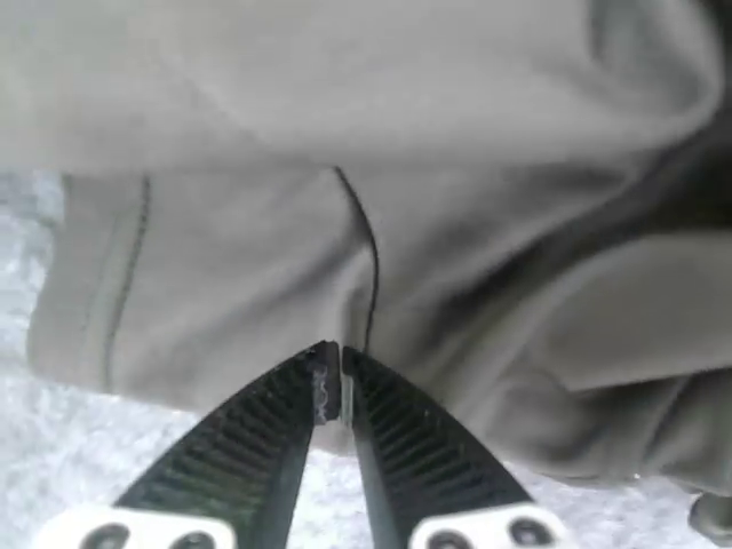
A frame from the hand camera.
Estimate the real-world distance between the surface at (132,419) and the surface at (151,243). (Unit: cm) 6.8
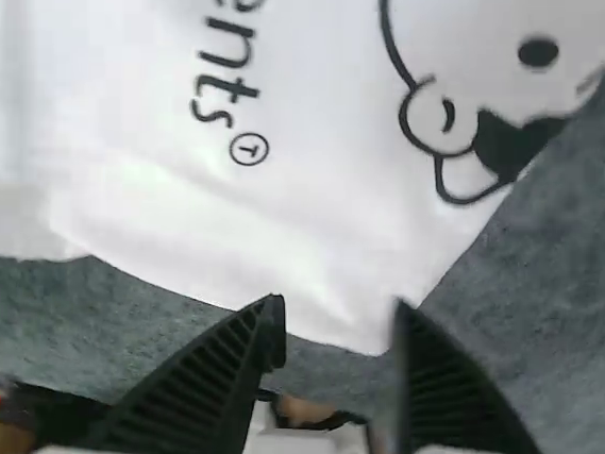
Estimate the real-world distance between the surface at (270,314) and the surface at (33,173). (Unit: cm) 11.2
